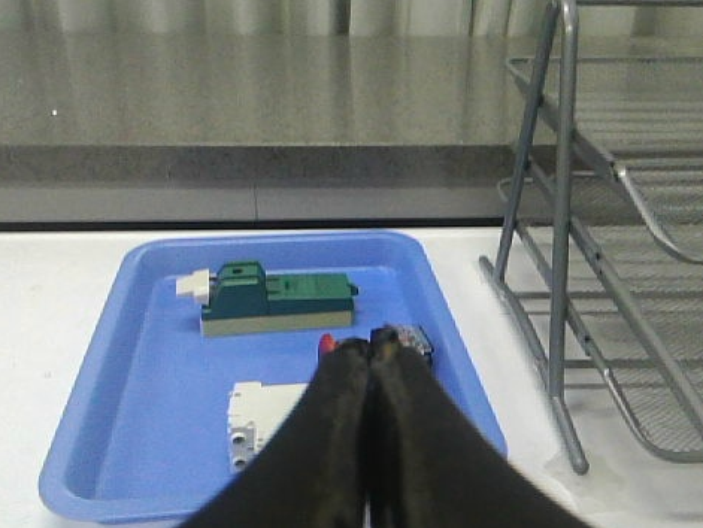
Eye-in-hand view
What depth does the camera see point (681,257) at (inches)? 14.7
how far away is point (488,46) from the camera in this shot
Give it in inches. 46.3
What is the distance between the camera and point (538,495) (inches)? 3.0
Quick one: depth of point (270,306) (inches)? 22.7
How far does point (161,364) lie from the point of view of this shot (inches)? 21.7
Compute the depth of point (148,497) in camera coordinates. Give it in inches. 15.8
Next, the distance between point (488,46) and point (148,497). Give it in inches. 38.1
